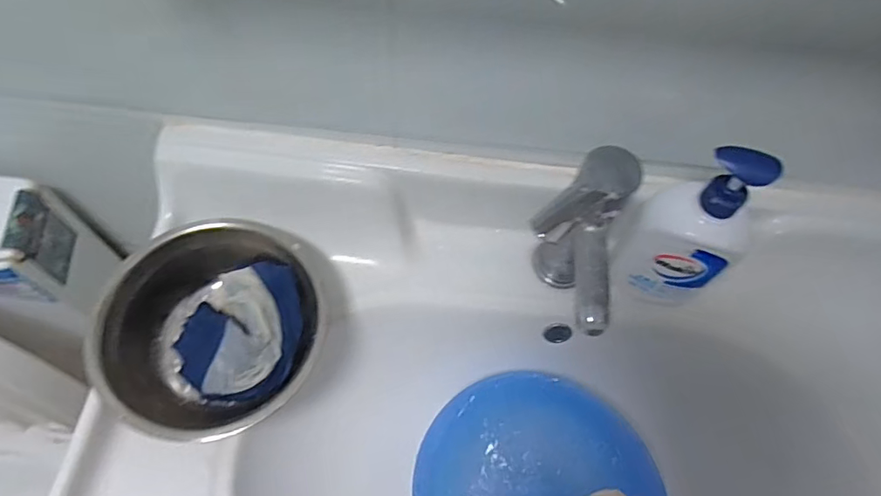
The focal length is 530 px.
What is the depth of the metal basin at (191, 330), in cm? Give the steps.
Endpoints: (87, 333), (324, 333)
Real span ~ 21.3 cm
Span in pixels = 324 - 87 = 237 px
Depth = focal length * real span / span in pixels = 530 * 21.3 / 237 = 47.6 cm
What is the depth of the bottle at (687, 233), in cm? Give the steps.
Endpoints: (620, 289), (779, 160)
Real span ~ 17.9 cm
Span in pixels = sqrt((779 - 620)**2 + (289 - 160)**2) = 205 px
Depth = focal length * real span / span in pixels = 530 * 17.9 / 205 = 46.3 cm
